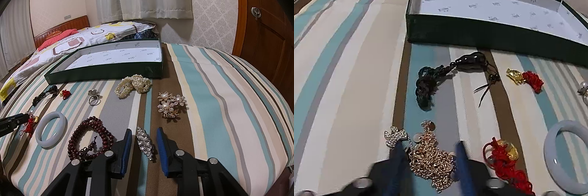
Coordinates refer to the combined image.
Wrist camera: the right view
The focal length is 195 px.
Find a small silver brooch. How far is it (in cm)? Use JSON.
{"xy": [396, 135], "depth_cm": 13.6}
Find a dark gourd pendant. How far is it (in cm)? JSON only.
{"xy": [462, 66], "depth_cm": 18.2}
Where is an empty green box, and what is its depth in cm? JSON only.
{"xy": [509, 39], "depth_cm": 20.2}
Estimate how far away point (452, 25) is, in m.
0.192
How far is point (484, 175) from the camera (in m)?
0.081
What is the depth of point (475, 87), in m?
0.172
